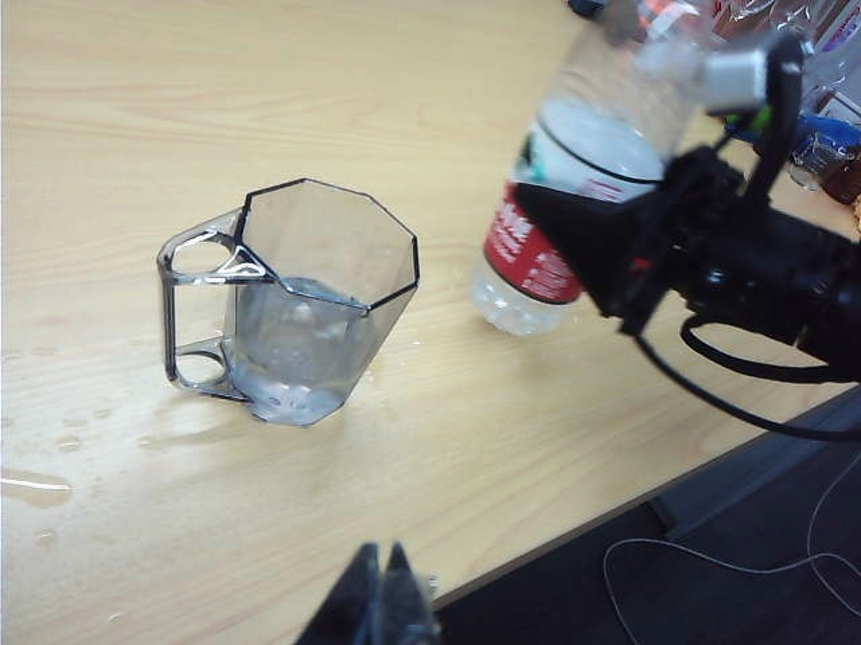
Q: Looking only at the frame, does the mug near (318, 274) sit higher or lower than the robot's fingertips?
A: Higher
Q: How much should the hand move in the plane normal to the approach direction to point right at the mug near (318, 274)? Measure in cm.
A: Left by 5.7 centimetres, down by 5.1 centimetres
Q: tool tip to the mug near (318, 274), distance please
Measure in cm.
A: 23.6 centimetres
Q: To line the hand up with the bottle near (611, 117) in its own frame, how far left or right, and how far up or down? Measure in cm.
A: Right by 8.9 centimetres, up by 2.3 centimetres
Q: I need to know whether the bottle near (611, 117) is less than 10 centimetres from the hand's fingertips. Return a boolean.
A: False
